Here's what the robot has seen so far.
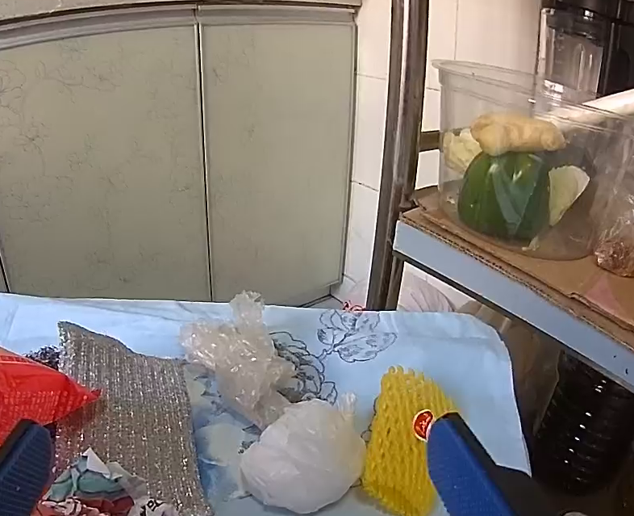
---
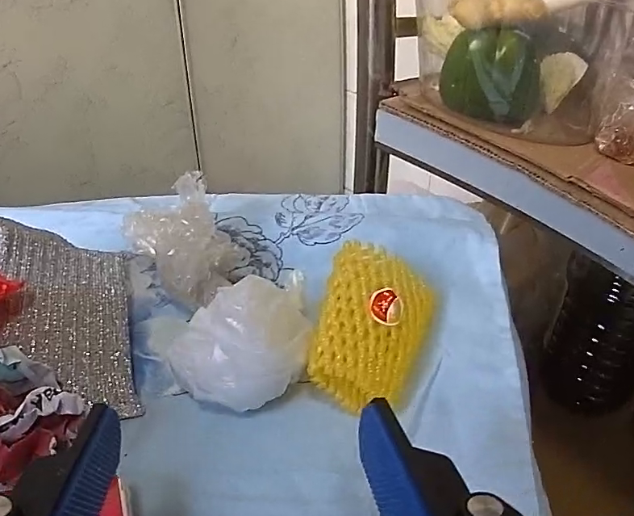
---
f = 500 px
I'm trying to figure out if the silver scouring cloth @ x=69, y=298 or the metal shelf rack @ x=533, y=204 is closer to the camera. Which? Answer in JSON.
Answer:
{"value": "silver scouring cloth"}
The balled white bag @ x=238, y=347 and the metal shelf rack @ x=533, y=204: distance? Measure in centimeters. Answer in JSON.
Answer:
{"value_cm": 28.4}
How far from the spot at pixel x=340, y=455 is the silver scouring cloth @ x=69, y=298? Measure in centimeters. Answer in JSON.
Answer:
{"value_cm": 16.3}
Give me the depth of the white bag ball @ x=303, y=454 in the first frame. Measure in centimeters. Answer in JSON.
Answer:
{"value_cm": 22.4}
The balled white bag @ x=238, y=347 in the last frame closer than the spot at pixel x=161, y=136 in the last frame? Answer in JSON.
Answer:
{"value": true}
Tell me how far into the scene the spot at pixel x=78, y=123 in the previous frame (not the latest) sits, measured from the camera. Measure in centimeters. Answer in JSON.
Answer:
{"value_cm": 69.5}
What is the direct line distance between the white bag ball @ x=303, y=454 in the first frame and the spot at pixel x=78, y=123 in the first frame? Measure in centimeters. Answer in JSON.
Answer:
{"value_cm": 66.9}
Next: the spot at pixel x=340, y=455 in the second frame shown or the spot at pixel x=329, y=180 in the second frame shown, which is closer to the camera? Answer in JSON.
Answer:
{"value": "spot at pixel x=340, y=455 in the second frame shown"}
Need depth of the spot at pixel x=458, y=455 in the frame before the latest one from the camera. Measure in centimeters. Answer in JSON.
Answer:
{"value_cm": 10.1}
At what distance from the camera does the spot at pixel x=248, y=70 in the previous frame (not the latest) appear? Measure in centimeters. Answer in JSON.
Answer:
{"value_cm": 86.3}
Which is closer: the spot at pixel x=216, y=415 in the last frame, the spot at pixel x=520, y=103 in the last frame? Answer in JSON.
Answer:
{"value": "spot at pixel x=216, y=415 in the last frame"}
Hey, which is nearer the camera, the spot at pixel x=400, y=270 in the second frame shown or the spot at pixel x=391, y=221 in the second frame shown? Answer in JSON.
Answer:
{"value": "spot at pixel x=400, y=270 in the second frame shown"}
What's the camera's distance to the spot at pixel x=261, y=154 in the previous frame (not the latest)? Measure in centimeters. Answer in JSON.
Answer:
{"value_cm": 95.7}
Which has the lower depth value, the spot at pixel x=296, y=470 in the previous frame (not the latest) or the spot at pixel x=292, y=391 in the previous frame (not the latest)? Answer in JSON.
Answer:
{"value": "spot at pixel x=296, y=470 in the previous frame (not the latest)"}
